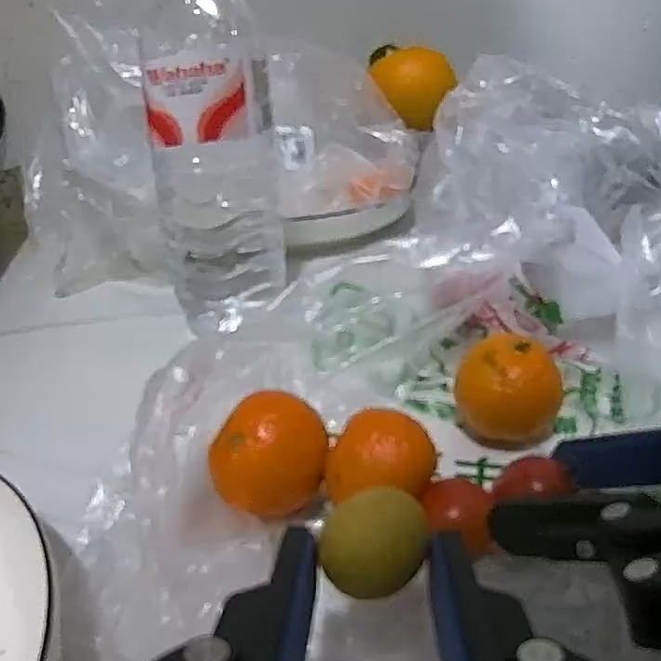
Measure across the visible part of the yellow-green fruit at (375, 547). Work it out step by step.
Real size ~ 2.3 cm
Edge pixels: (354, 494), (395, 593)
Apparent size = sqrt((395 - 354)**2 + (593 - 494)**2) = 107 px
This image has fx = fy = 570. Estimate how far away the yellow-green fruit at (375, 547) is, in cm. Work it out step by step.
Depth = focal length * real size / apparent size = 570 * 2.3 / 107 = 12.3 cm
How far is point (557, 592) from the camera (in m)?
0.169
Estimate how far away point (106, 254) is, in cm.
37.9
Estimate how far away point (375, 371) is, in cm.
25.6
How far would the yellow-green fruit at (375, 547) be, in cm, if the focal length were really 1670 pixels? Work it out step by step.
Depth = focal length * real size / apparent size = 1670 * 2.3 / 107 = 35.9 cm
